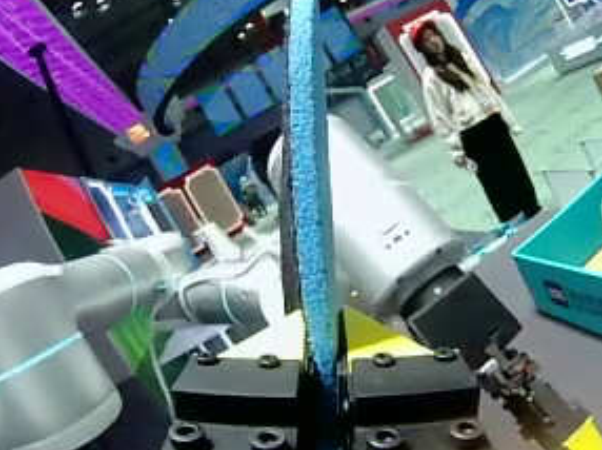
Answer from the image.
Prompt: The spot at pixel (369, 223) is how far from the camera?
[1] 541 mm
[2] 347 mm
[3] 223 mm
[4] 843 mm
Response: [2] 347 mm

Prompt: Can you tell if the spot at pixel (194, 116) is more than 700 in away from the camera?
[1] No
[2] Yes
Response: [1] No

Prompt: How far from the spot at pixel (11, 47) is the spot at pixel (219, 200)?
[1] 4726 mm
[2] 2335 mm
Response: [1] 4726 mm

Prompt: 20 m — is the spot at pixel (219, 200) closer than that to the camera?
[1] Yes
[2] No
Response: [1] Yes

